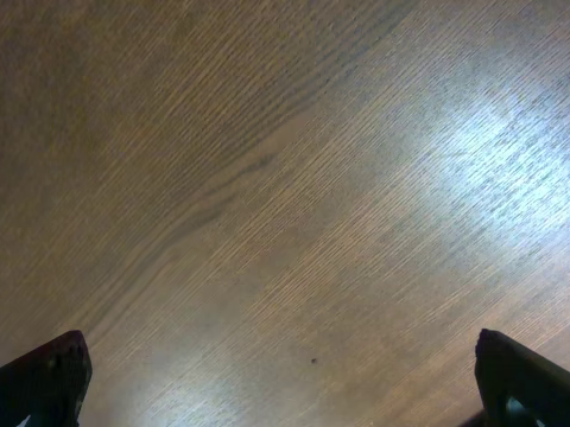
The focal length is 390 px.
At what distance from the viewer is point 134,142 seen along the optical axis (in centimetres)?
23.9

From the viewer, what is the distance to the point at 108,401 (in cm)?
31.8

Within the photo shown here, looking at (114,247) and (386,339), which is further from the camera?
(386,339)

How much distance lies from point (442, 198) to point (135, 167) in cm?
21.0

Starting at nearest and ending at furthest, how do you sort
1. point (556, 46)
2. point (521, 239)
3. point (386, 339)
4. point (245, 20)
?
point (245, 20), point (556, 46), point (521, 239), point (386, 339)

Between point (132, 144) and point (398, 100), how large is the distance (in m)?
0.170

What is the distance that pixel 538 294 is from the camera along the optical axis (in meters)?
0.317

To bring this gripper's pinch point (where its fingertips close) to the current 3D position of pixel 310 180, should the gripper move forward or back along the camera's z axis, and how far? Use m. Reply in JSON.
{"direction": "forward", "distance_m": 0.166}

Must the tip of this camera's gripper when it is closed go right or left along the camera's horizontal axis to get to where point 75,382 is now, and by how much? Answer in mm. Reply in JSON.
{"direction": "left", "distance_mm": 47}

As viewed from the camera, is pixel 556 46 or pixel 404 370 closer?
pixel 556 46

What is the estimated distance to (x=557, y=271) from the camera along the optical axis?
0.309 metres

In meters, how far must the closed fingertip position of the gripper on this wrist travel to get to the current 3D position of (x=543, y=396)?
0.055

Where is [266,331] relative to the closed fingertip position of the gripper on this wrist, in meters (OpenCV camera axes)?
(-0.012, 0.059, 0.211)

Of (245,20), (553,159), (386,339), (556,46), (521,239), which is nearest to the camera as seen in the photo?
(245,20)

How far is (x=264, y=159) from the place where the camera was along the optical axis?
0.826 ft

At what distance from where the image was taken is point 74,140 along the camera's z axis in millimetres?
235

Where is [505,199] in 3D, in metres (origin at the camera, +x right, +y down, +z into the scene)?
(0.159, -0.010, 0.280)

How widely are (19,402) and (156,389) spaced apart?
275 mm

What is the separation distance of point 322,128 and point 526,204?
163 mm

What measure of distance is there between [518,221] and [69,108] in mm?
317

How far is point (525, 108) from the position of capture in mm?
255

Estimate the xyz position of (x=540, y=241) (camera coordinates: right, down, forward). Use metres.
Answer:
(0.195, 0.021, 0.297)

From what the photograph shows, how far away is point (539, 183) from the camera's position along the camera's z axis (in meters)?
0.277

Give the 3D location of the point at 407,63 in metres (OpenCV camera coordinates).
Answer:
(0.075, -0.092, 0.237)

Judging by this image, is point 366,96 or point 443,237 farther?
point 443,237

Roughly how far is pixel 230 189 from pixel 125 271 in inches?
3.87

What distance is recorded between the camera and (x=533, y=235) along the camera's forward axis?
0.294 m
